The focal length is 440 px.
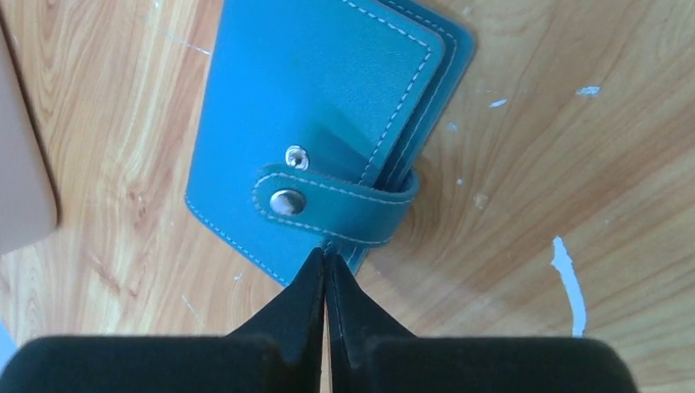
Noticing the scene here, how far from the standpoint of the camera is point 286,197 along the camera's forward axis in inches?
4.79

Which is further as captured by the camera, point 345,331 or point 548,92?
point 548,92

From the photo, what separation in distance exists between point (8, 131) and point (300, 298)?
272mm

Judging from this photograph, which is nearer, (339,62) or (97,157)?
(339,62)

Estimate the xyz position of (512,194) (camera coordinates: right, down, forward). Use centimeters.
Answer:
(4.6, -0.1, 12.4)

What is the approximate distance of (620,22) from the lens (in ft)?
0.324

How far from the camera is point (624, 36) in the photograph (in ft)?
0.326

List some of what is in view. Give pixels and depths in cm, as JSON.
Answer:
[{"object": "folded teal-blue leather card holder", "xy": [319, 90], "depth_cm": 12.8}, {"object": "oval beige tray", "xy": [6, 151], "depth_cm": 26.9}]

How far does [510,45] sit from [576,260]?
0.194ft

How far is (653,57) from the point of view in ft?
0.320

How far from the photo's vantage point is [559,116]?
0.111 metres

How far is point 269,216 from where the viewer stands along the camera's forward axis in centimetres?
12.8

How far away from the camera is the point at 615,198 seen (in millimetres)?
110

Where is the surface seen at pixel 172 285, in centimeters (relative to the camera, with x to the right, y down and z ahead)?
(-10.1, 5.1, 24.9)

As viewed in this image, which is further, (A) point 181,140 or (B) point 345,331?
(A) point 181,140

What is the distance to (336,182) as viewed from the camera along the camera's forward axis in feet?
0.397

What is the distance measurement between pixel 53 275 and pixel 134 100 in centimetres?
23.6

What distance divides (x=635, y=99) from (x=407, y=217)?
0.228 ft
